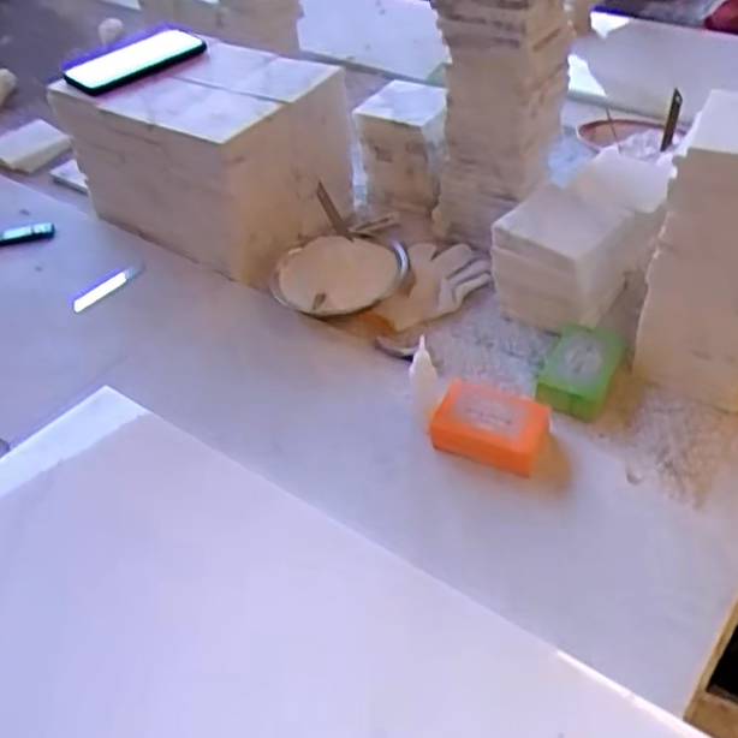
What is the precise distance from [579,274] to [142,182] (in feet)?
1.742

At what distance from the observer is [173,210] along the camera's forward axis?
0.911 m

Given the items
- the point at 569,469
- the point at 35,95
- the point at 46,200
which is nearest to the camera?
the point at 569,469

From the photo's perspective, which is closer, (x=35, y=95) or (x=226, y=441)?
(x=226, y=441)

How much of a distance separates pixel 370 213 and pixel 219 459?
478 millimetres

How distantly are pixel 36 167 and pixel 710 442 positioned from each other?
3.360 ft

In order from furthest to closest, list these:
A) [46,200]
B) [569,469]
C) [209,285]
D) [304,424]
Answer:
[46,200]
[209,285]
[304,424]
[569,469]

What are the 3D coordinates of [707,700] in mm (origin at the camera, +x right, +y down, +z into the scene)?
(301, 294, 671)

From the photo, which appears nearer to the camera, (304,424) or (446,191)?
(304,424)

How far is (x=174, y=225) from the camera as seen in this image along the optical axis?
92.5cm

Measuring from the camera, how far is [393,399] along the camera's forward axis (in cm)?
73.7

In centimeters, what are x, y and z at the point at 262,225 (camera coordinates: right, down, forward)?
(-12.9, -17.4, 91.5)

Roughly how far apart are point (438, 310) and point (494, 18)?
301 millimetres

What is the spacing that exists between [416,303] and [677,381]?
0.924 feet

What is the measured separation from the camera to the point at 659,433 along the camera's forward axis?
0.687 meters

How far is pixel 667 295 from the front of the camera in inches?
26.20

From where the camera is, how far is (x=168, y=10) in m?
1.387

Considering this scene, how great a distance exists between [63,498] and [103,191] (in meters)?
0.481

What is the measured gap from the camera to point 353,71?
52.80 inches

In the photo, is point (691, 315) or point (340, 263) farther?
point (340, 263)

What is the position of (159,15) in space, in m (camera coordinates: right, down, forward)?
(-0.393, -0.664, 1.414)

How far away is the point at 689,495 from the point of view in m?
0.637

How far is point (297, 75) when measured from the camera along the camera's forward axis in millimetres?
876
